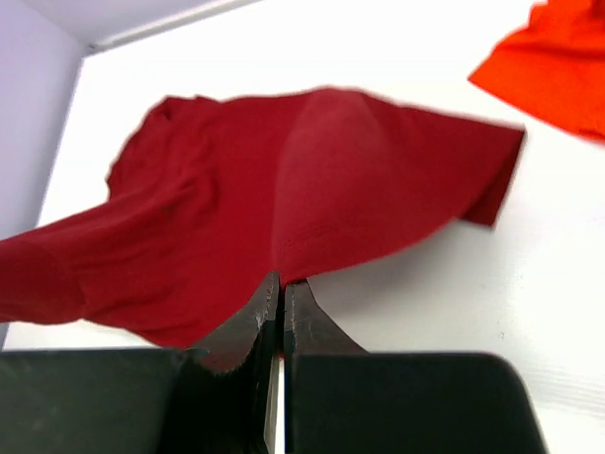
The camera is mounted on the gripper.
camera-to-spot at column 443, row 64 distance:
43.9 cm
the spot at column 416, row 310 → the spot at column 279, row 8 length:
48.4 cm
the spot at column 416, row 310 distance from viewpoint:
38.7 cm
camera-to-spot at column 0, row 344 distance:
72.9 cm
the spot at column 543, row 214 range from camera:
35.6 cm
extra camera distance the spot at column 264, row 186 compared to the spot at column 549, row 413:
16.9 cm
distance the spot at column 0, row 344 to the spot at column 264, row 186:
63.9 cm
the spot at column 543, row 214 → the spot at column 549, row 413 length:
17.0 cm
